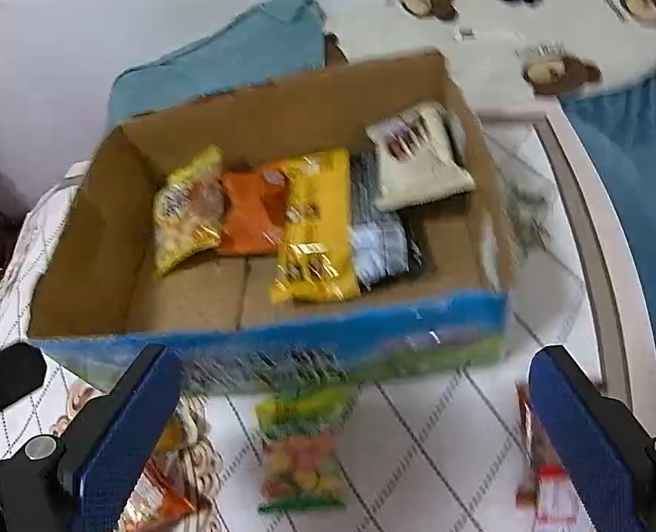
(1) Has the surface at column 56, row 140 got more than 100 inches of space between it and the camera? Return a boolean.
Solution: false
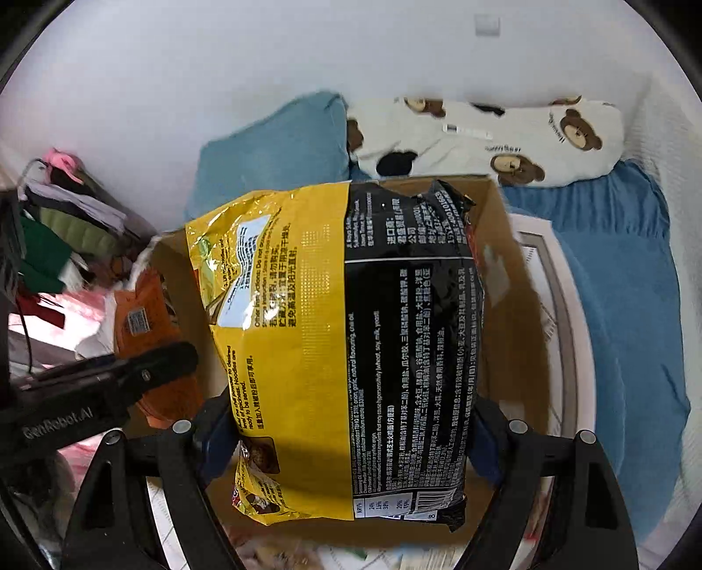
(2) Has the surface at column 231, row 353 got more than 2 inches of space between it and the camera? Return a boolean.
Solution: true
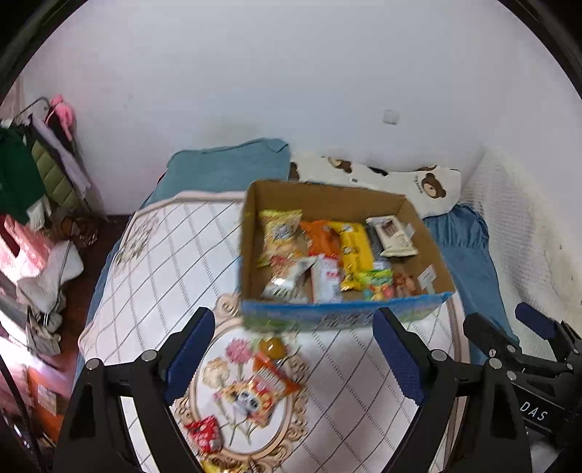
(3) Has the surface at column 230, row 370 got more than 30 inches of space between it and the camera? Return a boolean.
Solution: false
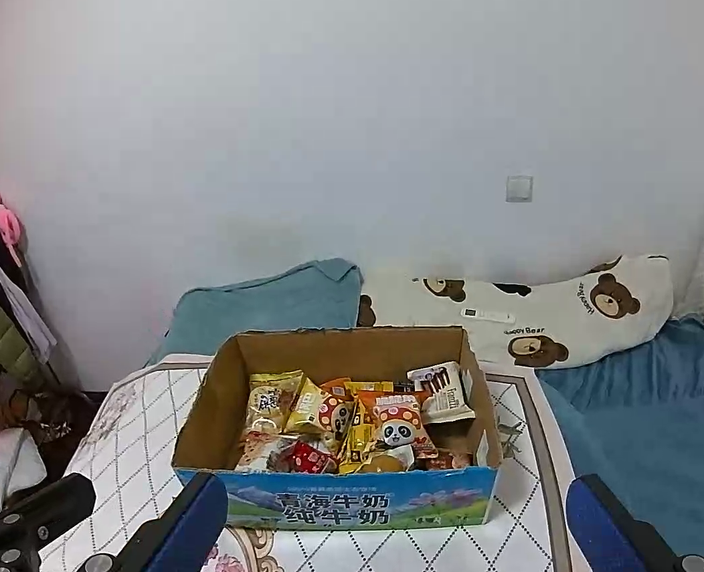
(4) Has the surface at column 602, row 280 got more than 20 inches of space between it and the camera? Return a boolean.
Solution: true
